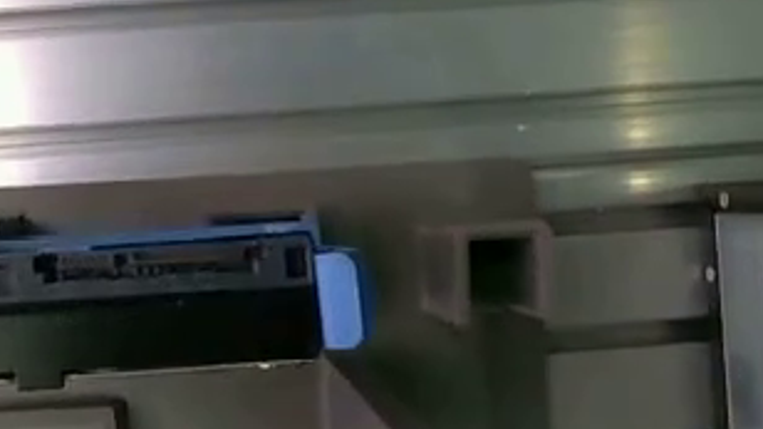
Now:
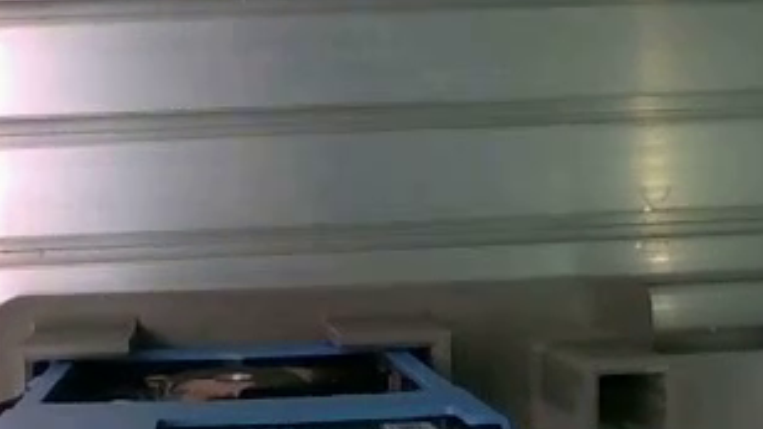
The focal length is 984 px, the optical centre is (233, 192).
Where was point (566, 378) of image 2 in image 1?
[442, 252]
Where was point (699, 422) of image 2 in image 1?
[588, 302]
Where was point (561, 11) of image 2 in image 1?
out of view
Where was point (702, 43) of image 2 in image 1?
out of view
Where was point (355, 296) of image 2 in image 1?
[237, 183]
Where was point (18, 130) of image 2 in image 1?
out of view
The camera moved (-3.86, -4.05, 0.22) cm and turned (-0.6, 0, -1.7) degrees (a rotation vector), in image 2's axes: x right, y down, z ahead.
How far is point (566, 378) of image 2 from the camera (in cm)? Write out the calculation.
Match in image 1: (442, 252)
Lens distortion: small
With the camera's turn undone = (442, 252) rotated by (0.6, 0, 1.7) degrees = (440, 248)
Parallax in y = 248 − 378 = -130 px
Pixels from centre = 248 − 192 = 56 px
Depth = (focal length × move down − pixels from centre × move ahead) / parallax = (984 × (-4.05) − 56 × 0.22) / (-130) = (-3985.2 − 12.32) / (-130) = -3997.52 / (-130) = 30.8 cm
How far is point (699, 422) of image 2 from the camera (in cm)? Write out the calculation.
Match in image 1: (588, 302)
Lens distortion: small
With the camera's turn undone = (588, 302) rotated by (0.6, 0, 1.7) degrees = (584, 302)
Parallax in y = 302 − 422 = -120 px
Pixels from centre = 302 − 192 = 110 px
Depth = (focal length × move down − pixels from centre × move ahead) / parallax = (984 × (-4.05) − 110 × 0.22) / (-120) = (-3985.2 − 24.2) / (-120) = -4009.4 / (-120) = 33.4 cm
